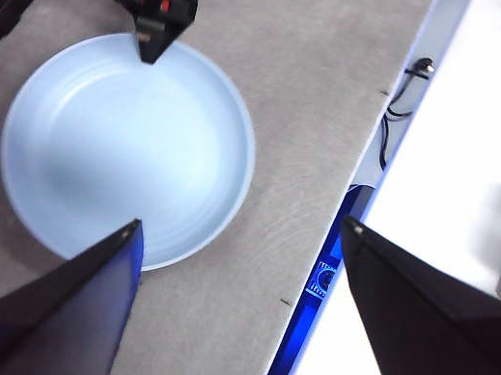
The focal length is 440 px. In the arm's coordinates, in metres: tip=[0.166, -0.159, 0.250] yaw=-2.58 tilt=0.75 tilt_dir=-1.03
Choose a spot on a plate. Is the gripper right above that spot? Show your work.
Plate: pixel (114, 139)
Where the gripper would land: (238, 292)
Gap right in the image: about -0.110 m
Gap up in the image: about 0.129 m
Image right, in the arm's axes = (cos(yaw), sin(yaw)) = (cos(-2.58), sin(-2.58)) = (-0.846, -0.533)
Image up, in the arm's axes = (-sin(yaw), cos(yaw)) = (0.533, -0.846)
Move = gap right * image right + gap up * image up = -0.110 * (-0.846, -0.533) + 0.129 * (0.533, -0.846) = (0.162, -0.051) m
Goal = tip + move = (0.166, -0.159) + (0.162, -0.051) = (0.328, -0.210) m
Length of the move = sqrt(0.162^2 + (-0.051)^2) = 0.170 m
Lined up (within 0.02 m)? 0.170 >= 0.02, so no
